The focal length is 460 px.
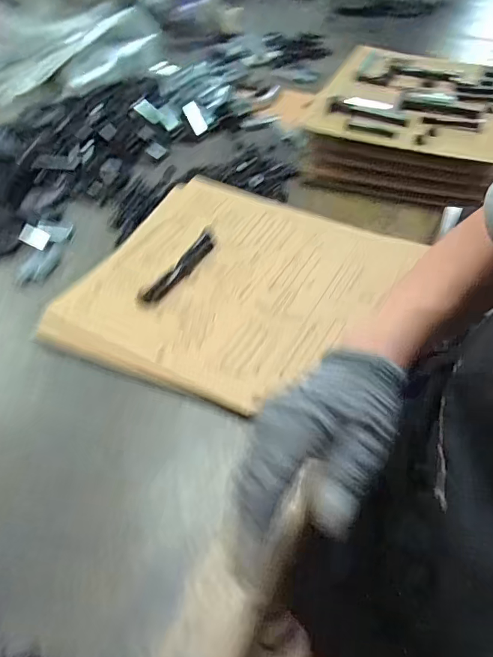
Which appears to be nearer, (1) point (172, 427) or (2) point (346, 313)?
(1) point (172, 427)

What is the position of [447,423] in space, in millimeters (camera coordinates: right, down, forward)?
(129, 61, 285)

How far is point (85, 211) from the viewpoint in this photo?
722 millimetres

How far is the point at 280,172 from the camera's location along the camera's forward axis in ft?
2.416

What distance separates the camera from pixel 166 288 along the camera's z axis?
55.7 centimetres

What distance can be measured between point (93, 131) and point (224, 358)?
1.759 ft

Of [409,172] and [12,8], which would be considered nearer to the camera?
[409,172]

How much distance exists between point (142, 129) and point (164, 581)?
0.731 m

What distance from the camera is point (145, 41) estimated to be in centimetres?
103.9

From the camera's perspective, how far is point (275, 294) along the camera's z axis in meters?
0.542

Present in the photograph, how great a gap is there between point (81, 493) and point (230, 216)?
1.277 ft

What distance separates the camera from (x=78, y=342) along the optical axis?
1.698 ft

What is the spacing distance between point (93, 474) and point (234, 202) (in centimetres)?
40.3

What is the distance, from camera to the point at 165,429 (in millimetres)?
451

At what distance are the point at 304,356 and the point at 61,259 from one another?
0.366 meters

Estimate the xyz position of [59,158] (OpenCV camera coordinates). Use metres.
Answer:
(-0.297, -0.274, 0.774)

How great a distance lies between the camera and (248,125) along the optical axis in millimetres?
881

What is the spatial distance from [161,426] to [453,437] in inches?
10.82

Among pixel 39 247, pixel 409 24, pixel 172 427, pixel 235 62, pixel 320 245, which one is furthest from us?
pixel 409 24

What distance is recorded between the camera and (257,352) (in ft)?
1.600

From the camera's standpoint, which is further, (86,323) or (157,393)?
(86,323)

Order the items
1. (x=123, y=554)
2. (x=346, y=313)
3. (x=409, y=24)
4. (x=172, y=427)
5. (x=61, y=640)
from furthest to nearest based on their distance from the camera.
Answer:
1. (x=409, y=24)
2. (x=346, y=313)
3. (x=172, y=427)
4. (x=123, y=554)
5. (x=61, y=640)

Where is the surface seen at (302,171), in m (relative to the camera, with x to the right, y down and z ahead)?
(0.091, -0.250, 0.724)
